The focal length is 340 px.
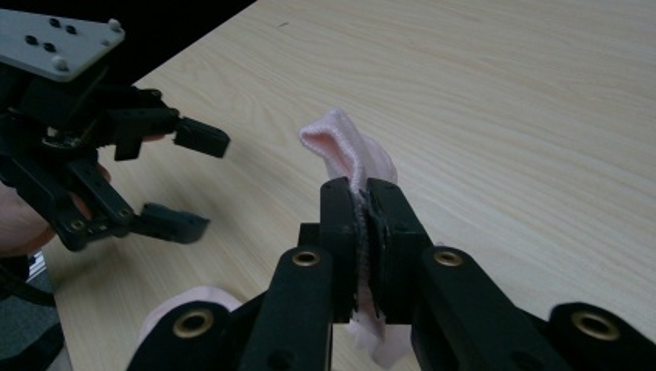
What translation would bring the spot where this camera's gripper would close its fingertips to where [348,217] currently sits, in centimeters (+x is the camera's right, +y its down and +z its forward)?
(-0.4, 0.1, -3.0)

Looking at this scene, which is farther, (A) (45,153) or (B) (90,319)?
(B) (90,319)

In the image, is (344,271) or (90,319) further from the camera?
(90,319)

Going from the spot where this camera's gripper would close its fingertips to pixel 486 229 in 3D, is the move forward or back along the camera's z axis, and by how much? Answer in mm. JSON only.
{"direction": "forward", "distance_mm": 114}

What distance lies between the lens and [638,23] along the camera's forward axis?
30.1 centimetres

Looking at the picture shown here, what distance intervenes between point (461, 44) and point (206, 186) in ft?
0.96

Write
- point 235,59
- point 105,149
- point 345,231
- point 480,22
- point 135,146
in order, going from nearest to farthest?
point 345,231 < point 135,146 < point 480,22 < point 105,149 < point 235,59

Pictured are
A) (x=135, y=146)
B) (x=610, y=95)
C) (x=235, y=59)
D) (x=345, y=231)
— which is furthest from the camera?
(x=235, y=59)

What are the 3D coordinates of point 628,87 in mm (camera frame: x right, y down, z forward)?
(238, -77, 264)

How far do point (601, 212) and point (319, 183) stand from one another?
19.7 centimetres

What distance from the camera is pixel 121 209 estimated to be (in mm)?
192

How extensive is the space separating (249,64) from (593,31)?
36.4 cm

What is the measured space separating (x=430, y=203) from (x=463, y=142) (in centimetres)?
6.3

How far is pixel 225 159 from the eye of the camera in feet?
1.09

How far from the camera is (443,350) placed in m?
0.07

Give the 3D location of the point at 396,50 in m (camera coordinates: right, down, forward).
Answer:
(0.076, -0.147, 0.366)

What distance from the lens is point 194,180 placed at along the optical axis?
1.080 feet

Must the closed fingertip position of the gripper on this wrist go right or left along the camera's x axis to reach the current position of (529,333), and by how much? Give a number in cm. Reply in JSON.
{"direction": "right", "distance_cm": 2.2}

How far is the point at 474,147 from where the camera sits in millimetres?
268

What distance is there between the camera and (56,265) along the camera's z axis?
12.14 inches

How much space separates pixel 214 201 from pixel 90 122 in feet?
0.38

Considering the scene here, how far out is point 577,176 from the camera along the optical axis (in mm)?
231

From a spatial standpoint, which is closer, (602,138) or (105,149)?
(602,138)

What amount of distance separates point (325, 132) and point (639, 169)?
0.770 ft

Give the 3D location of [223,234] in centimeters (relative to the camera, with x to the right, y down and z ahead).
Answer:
(-8.7, 4.1, 28.1)

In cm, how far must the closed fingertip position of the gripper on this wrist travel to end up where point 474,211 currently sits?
15.6

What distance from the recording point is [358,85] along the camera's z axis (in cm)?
34.7
